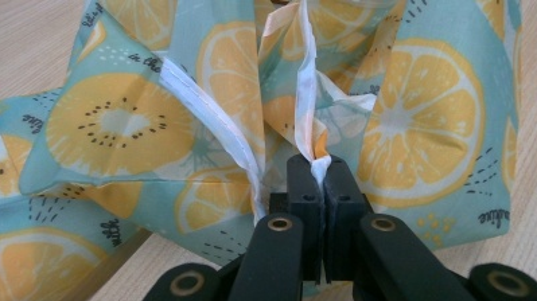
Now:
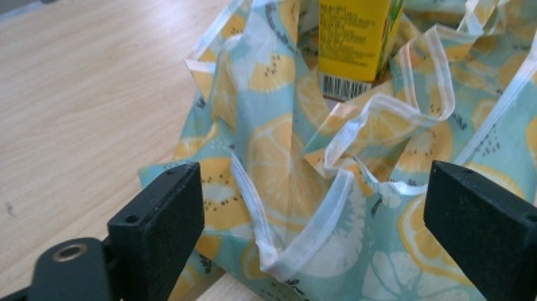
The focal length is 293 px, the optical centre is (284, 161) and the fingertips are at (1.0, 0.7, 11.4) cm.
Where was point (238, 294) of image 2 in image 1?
[164, 265]
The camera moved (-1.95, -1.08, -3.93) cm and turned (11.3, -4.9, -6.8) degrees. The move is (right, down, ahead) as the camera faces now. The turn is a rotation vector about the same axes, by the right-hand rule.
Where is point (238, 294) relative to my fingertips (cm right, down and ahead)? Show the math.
Match in image 1: (164, 265)
Lens distortion: small
Corrected for the turn = (164, 265) rotated by (-11.3, 4.9, 6.8) degrees = (168, 316)
Parallax in x = 168 - 238 = -70 px
Pixels from centre = 168 - 284 = -116 px
Depth = (focal length × move right - pixels from centre × move ahead) / parallax = (293 × (-1.95) - (-116) × (-3.93)) / (-70) = (-571.35 - 455.88) / (-70) = -1027.23 / (-70) = 14.7 cm
Right of the camera = (x - centre x) × depth / focal length = (238 - 284) × 14.7 / 293 = -2.3 cm
Down from the camera = (y - centre y) × depth / focal length = (294 - 161) × 14.7 / 293 = 6.7 cm
Offset = (right, down, depth) - fingertips = (-2.3, 6.7, 14.7) - (1.0, 0.7, 11.4) = (-3.3, 6.0, 3.3) cm
If I closed now, would that point be between the fingertips? no
